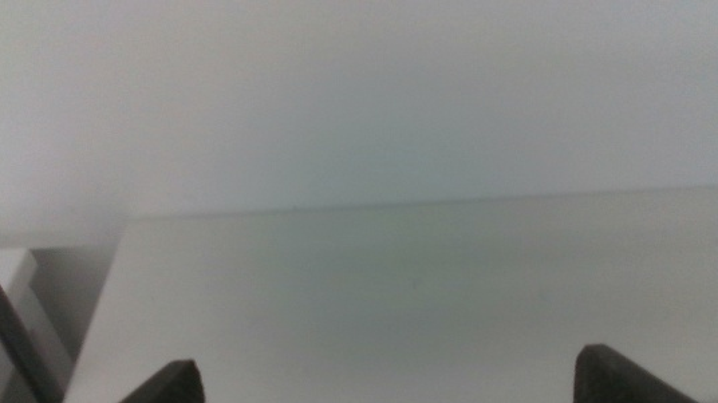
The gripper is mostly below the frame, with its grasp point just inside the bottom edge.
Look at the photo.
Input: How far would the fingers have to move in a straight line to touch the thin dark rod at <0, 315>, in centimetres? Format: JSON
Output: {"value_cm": 39}
